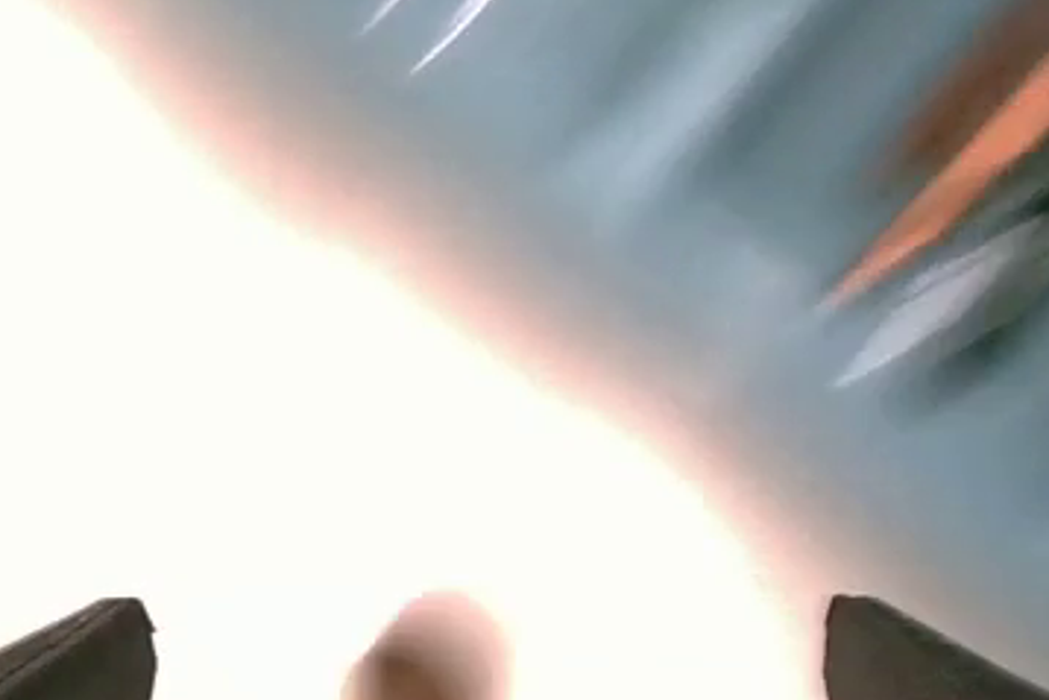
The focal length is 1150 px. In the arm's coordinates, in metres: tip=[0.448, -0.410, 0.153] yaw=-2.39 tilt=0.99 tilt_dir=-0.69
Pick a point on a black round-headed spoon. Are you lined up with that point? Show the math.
Black round-headed spoon: pixel (429, 683)
Spot straight below the gripper: (610, 607)
Error right in the picture ≈ -0.045 m
Error up in the picture ≈ -0.018 m
Picture right, in the arm's axes = (cos(yaw), sin(yaw)) = (cos(-2.39), sin(-2.39)) = (-0.731, -0.683)
Picture up, in the arm's axes = (-sin(yaw), cos(yaw)) = (0.683, -0.731)
Move = error right · picture right + error up · picture up = -0.045 · (-0.731, -0.683) + (-0.018) · (0.683, -0.731) = (0.021, 0.044) m
Goal = tip + move = (0.448, -0.410) + (0.021, 0.044) = (0.469, -0.366) m
Distance to move = √(0.021² + 0.044²) = 0.049 m
Lined up (within 0.02 m)? 0.049 ≥ 0.02, so no
